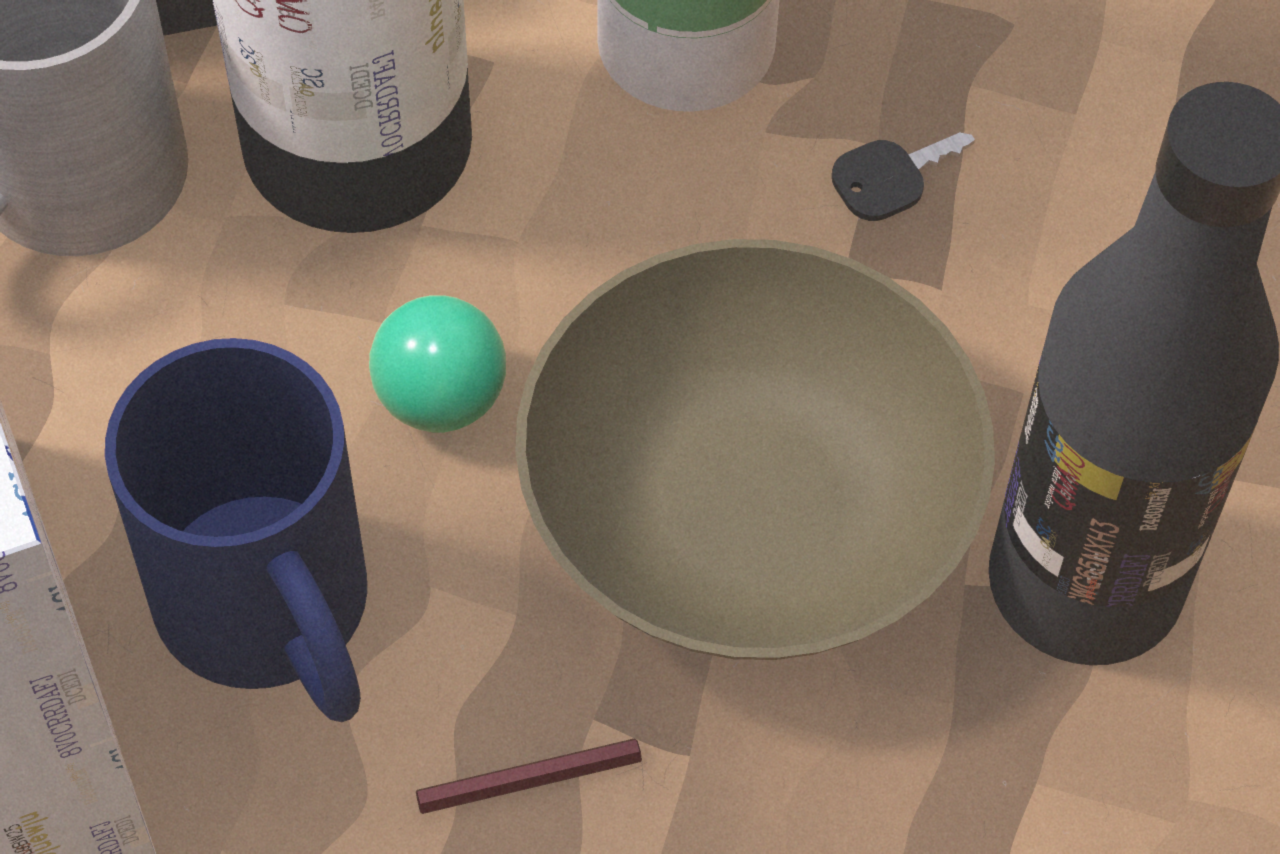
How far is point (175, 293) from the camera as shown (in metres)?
0.927

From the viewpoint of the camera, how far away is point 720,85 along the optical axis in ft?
3.132

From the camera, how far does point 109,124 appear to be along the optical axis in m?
0.882

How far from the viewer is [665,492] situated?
88.9 centimetres

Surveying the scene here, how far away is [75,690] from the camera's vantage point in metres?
0.688

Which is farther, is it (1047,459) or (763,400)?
(763,400)

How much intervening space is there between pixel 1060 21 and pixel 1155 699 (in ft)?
0.821

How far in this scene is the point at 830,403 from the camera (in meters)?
0.902

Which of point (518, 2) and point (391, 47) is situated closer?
point (391, 47)

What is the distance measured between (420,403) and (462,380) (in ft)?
0.048

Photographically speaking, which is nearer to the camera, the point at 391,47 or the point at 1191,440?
the point at 1191,440

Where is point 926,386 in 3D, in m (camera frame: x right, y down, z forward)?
(0.087, -0.012, 0.884)

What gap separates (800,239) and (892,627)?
14.0 cm

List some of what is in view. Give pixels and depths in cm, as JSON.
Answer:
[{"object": "key", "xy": [888, 175], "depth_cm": 94.8}]

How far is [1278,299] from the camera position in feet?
3.053

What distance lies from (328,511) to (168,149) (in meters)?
0.179

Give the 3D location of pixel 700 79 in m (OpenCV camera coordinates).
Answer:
(0.020, -0.113, 0.949)

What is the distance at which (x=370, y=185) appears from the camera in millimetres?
917
